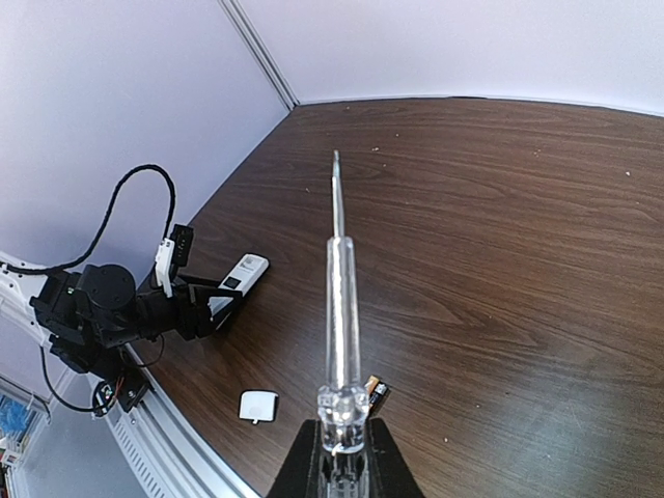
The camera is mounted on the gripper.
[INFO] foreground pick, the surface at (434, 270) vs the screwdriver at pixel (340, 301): screwdriver at pixel (340, 301)
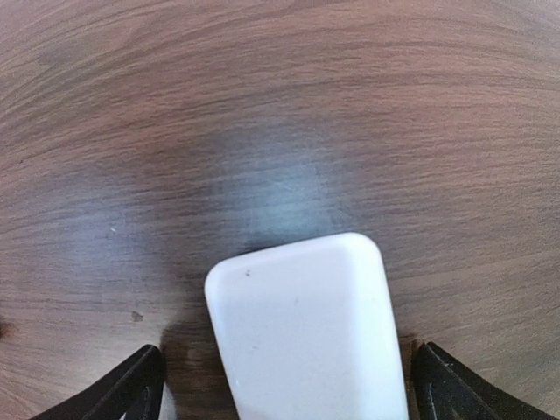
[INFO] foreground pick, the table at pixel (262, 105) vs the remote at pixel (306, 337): remote
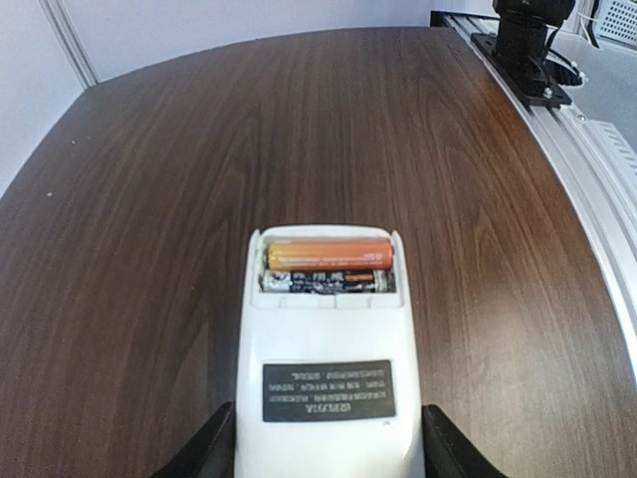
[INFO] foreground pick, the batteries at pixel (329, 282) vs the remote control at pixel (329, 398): remote control
